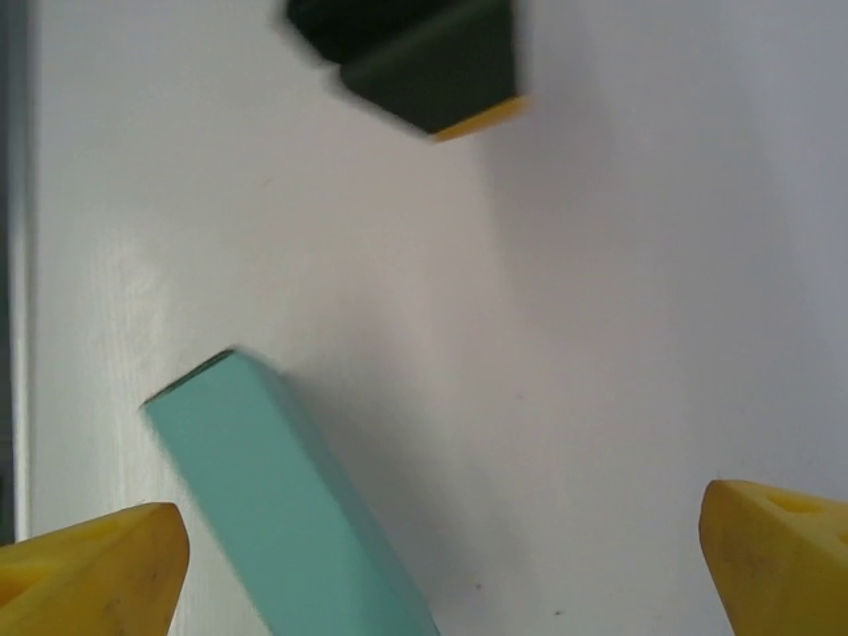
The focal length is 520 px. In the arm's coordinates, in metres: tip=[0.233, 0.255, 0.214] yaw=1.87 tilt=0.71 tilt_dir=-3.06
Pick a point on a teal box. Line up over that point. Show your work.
Teal box: at (316, 563)
Going straight down, the gripper lands at: (365, 465)
Offset right in the image ≈ -0.022 m
Offset up in the image ≈ -0.029 m
Image right, in the arm's axes = (cos(yaw), sin(yaw)) = (cos(1.87), sin(1.87)) = (-0.295, 0.956)
Image up, in the arm's axes = (-sin(yaw), cos(yaw)) = (-0.956, -0.295)
Move = offset right × image right + offset up × image up = -0.022 × (-0.295, 0.956) + (-0.029) × (-0.956, -0.295) = (0.034, -0.012) m
Target = tip + move = (0.233, 0.255) + (0.034, -0.012) = (0.267, 0.243) m
Distance to move = √(0.034² + (-0.012)²) = 0.036 m
Lined up to begin with (within 0.02 m)? 0.036 ≥ 0.02, so no
